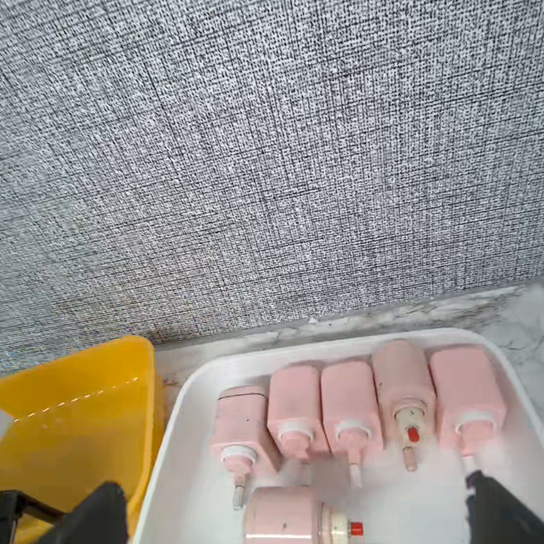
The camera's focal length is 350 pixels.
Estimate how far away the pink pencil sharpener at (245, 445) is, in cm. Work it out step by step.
Real size: about 6.0 cm
Edges: (212, 454), (272, 439)
Apparent size = sqrt((272 - 212)^2 + (454 - 439)^2) = 62 px
Depth = focal length * real size / apparent size = 350 * 6.0 / 62 = 33.9 cm
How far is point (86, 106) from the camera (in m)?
0.40
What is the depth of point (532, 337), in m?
0.44
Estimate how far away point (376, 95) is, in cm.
39.1
